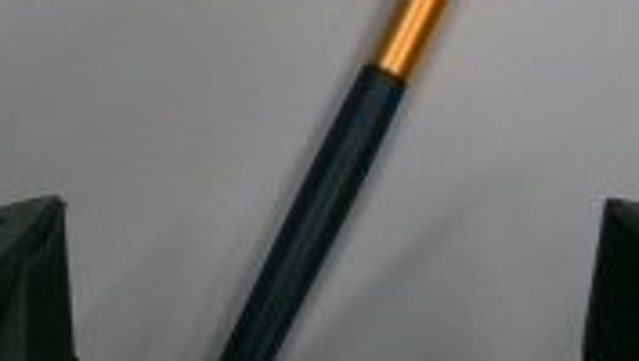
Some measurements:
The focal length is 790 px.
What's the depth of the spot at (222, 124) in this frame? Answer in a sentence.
The spot at (222, 124) sits 121 mm from the camera.
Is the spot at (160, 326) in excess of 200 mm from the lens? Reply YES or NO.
NO
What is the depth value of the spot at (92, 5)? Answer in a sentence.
The camera sees the spot at (92, 5) at a depth of 120 mm.
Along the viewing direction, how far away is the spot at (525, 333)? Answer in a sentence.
From where the picture was taken, the spot at (525, 333) is about 125 mm away.
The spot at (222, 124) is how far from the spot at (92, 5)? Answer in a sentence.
From the spot at (92, 5) to the spot at (222, 124) it is 27 mm.
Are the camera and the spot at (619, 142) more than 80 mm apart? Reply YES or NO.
YES
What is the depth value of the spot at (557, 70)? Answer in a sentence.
The scene depth at the spot at (557, 70) is 130 mm.
